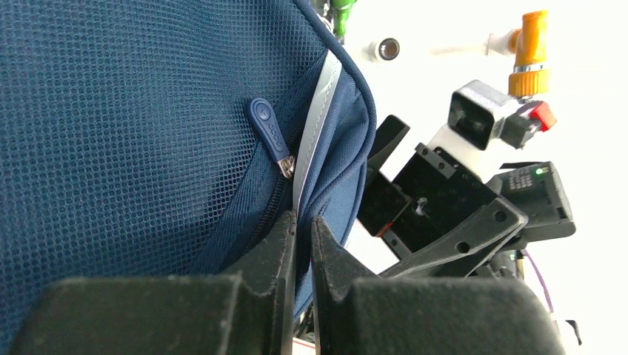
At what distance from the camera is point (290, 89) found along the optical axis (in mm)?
149

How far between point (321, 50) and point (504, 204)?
0.165m

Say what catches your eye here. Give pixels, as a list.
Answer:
- mesh panel (133, 111)

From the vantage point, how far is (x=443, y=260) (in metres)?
0.219

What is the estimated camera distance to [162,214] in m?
0.122

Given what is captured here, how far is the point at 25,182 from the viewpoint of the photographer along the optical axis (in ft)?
0.318

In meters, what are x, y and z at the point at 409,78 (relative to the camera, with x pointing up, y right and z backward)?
(0.215, 0.213, -0.672)

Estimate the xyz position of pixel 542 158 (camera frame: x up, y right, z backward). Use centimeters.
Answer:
(4.5, 48.1, -64.9)

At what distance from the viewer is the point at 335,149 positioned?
0.461 ft

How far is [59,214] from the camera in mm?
102

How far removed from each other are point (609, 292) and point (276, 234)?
84.3 cm

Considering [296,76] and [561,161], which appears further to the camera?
[561,161]

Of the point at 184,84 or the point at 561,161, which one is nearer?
the point at 184,84

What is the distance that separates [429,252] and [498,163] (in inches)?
3.86

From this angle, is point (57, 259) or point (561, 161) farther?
point (561, 161)

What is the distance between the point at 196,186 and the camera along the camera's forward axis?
0.129 meters

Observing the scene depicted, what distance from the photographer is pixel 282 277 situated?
73 millimetres

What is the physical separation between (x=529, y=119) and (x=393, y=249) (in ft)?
0.484
